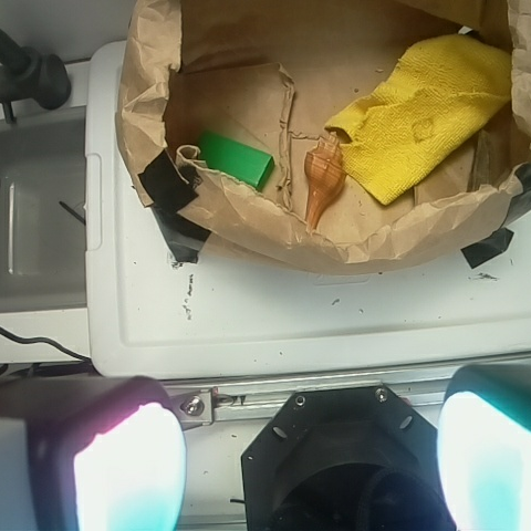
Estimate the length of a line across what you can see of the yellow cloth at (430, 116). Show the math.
Physical span ≈ 8.1 cm
Edges: (390, 73), (458, 147)
Apparent span = √((458 − 390)² + (147 − 73)²) = 100 px
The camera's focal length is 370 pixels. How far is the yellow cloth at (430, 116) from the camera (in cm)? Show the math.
Distance from the camera = focal length × physical span / apparent span = 370 × 8.1 / 100 = 30.0 cm
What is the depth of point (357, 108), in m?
0.300
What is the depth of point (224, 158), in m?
0.292
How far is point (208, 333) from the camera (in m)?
0.299
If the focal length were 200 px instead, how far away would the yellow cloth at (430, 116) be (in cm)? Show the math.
Distance from the camera = focal length × physical span / apparent span = 200 × 8.1 / 100 = 16.2 cm
